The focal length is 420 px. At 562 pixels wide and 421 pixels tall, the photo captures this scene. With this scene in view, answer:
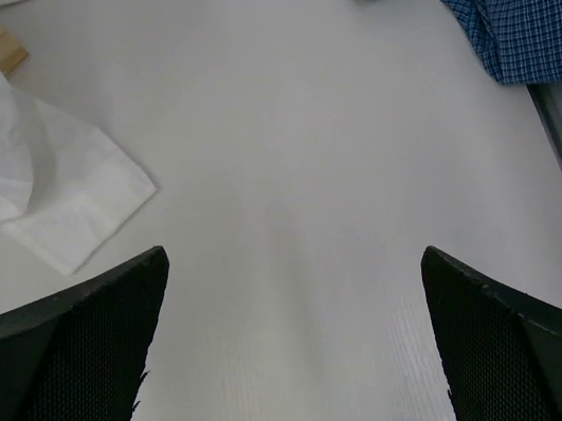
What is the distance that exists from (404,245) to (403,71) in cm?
20.2

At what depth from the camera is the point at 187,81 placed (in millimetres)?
484

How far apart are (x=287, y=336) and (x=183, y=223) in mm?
155

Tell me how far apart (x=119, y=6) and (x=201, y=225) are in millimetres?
320

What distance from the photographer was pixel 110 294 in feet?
0.355

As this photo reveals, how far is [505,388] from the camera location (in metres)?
0.089

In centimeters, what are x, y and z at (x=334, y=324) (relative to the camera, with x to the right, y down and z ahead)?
(5.1, 10.6, 38.8)

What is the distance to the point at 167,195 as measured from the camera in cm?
44.4

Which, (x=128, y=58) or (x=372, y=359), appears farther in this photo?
(x=128, y=58)

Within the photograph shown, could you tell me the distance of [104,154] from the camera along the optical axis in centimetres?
46.7

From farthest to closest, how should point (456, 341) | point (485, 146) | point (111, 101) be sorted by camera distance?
point (111, 101)
point (485, 146)
point (456, 341)

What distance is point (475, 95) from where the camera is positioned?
0.442 meters

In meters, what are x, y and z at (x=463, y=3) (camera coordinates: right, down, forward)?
(0.212, -0.242, 0.463)

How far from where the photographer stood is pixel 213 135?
459 mm

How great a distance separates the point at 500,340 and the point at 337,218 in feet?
1.071

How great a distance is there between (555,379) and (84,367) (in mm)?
96

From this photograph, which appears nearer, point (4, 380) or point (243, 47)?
point (4, 380)

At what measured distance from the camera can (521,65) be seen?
0.412m

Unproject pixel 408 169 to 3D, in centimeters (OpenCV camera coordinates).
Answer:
(13.2, -4.2, 42.4)

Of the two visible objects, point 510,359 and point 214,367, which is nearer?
point 510,359

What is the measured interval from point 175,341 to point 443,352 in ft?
1.051

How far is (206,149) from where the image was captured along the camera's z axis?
0.455 metres

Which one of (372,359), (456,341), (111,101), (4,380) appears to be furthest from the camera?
(111,101)
